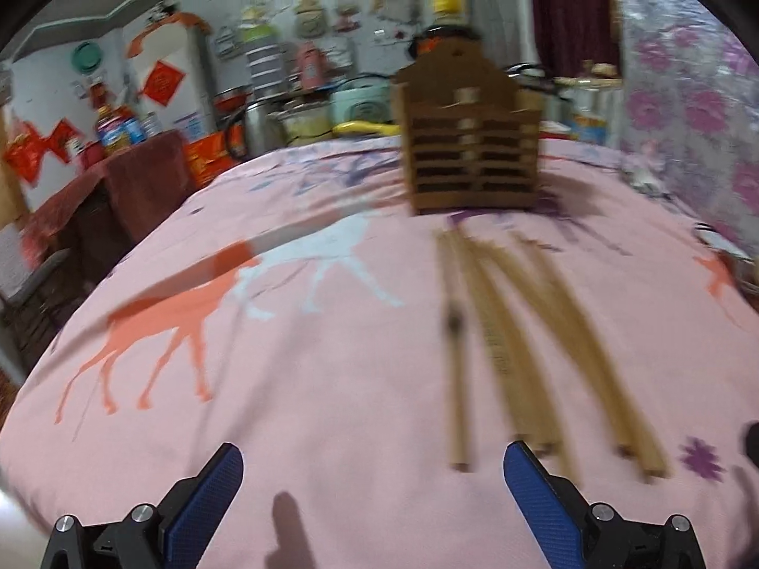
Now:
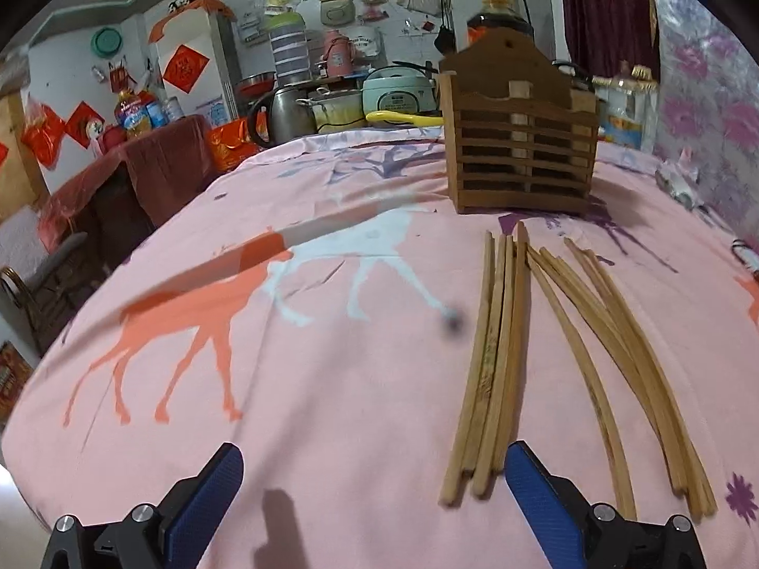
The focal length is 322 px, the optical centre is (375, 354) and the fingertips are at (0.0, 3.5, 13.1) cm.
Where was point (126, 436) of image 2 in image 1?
[113, 424]
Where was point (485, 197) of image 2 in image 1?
[437, 199]
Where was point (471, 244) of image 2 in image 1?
[423, 242]
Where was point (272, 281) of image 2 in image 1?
[241, 285]
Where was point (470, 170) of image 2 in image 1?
[424, 174]
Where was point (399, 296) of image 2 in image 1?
[354, 291]
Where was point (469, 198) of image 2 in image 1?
[423, 201]
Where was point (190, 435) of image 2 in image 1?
[169, 417]
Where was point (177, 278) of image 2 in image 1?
[158, 285]
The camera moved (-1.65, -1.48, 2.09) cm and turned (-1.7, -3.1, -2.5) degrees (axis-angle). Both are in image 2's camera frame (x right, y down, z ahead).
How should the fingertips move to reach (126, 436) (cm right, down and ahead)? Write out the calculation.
Match in image 1: (113, 424)
Lens distortion: too large to triangulate
Depth ≈ 14.3 cm
Right of the camera ≈ -14.7 cm
Down from the camera ≈ 4.8 cm
Offset = (right, down, depth) - fingertips = (-14.7, 4.8, 14.3) - (0.0, 3.5, 13.1) = (-14.7, 1.3, 1.2) cm
Is that point where the fingertips would close? no
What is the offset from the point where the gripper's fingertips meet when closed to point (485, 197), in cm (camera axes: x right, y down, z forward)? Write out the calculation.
Match in image 1: (437, 199)
Lens distortion: too large to triangulate
Depth ≈ 25.9 cm
Right of the camera ≈ 10.2 cm
Down from the camera ≈ -14.5 cm
Offset = (right, down, depth) - fingertips = (10.2, -14.5, 25.9) - (0.0, 3.5, 13.1) = (10.2, -18.0, 12.8) cm
Is that point where the fingertips would close? no
